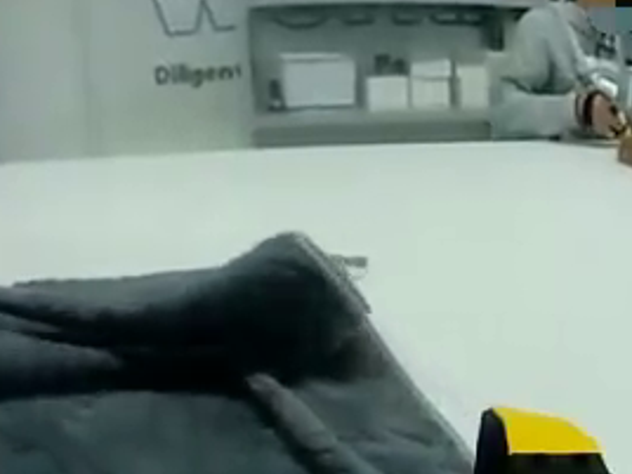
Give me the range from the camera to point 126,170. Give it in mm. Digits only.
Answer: 1044
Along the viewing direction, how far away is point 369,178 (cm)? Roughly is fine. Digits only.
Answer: 94
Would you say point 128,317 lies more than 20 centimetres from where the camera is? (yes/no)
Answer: Yes.
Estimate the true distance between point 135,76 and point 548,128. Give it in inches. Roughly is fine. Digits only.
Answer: 89
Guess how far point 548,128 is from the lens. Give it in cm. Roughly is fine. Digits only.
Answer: 130
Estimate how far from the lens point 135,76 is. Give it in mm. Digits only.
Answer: 2649
